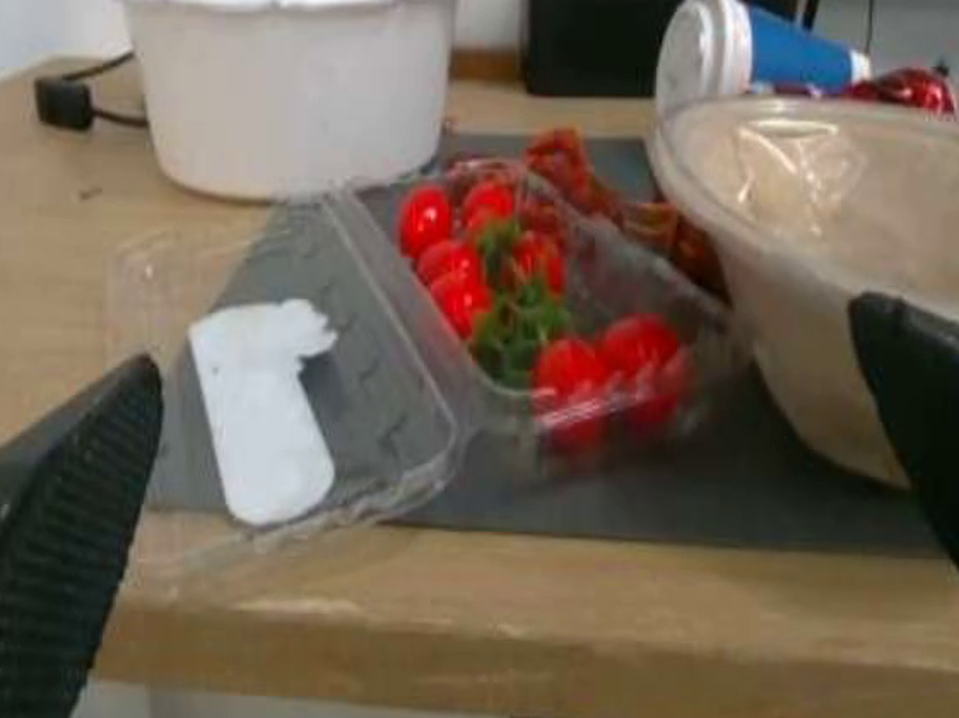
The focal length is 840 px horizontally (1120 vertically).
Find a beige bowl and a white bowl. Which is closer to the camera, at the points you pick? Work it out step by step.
Beige bowl: at (927, 248), depth ≈ 32.3 cm
White bowl: at (289, 69), depth ≈ 45.9 cm
Depths: 32.3 < 45.9
Closer: beige bowl
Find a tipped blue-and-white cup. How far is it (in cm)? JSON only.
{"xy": [747, 48], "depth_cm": 51.4}
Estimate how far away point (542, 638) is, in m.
0.218
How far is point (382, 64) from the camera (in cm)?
48.1
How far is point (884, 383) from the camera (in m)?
0.110
